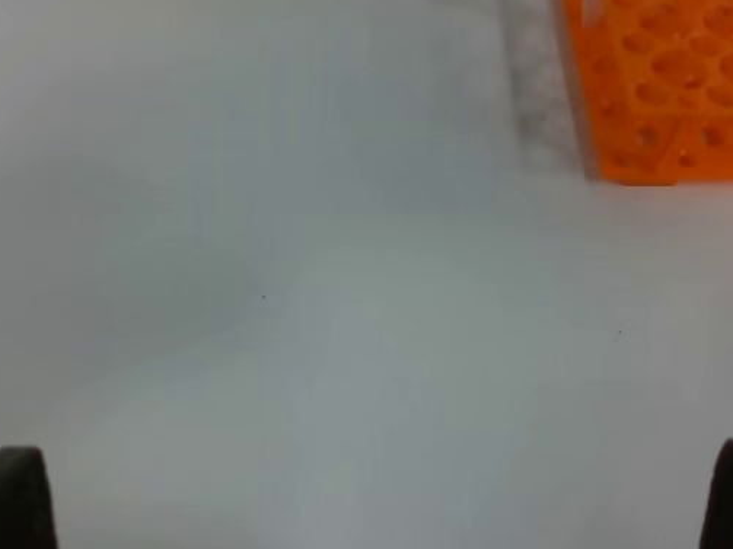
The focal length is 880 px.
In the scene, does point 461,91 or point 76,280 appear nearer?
point 76,280

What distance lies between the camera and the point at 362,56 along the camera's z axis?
19.82 inches

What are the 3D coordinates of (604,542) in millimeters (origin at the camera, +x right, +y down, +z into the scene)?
(96, 108, 358)

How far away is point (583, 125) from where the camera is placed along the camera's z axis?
48.8 cm

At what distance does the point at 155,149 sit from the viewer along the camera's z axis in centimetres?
44.8

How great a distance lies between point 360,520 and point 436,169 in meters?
0.192

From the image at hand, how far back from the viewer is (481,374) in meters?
0.394

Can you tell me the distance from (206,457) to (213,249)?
10.4 centimetres

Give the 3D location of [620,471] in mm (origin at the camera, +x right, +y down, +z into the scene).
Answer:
(107, 83, 376)

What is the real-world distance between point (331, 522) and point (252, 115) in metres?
0.222

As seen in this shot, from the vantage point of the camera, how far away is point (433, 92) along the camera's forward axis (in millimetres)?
492

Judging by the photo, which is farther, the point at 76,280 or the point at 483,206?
the point at 483,206

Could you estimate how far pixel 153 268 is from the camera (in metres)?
0.407

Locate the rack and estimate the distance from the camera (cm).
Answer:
(701, 66), 44.6 cm

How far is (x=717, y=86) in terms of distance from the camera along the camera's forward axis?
0.442m

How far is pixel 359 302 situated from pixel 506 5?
236 millimetres

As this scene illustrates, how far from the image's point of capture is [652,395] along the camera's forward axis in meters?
0.398

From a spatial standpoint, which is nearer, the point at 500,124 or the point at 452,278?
the point at 452,278
